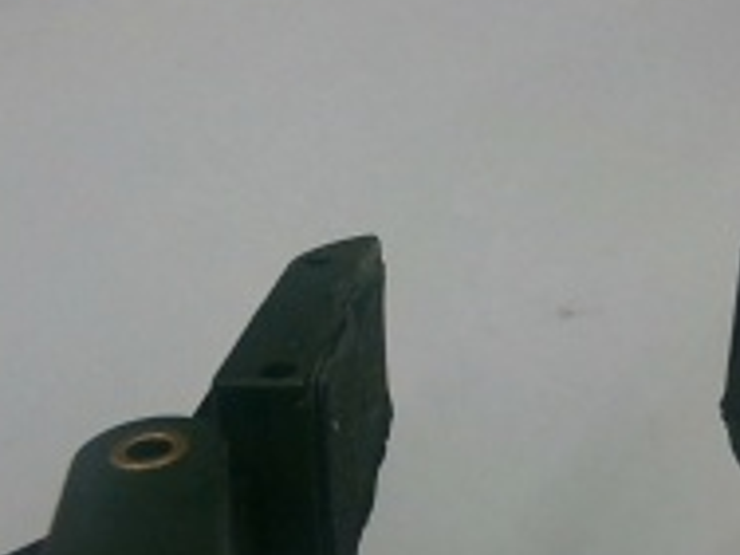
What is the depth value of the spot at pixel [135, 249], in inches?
10.0
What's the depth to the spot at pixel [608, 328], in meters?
0.210
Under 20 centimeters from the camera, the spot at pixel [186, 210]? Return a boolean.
false
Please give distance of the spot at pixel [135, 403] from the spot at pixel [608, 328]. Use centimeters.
11.6
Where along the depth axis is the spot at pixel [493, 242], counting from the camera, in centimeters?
23.8
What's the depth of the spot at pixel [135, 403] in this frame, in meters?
0.211
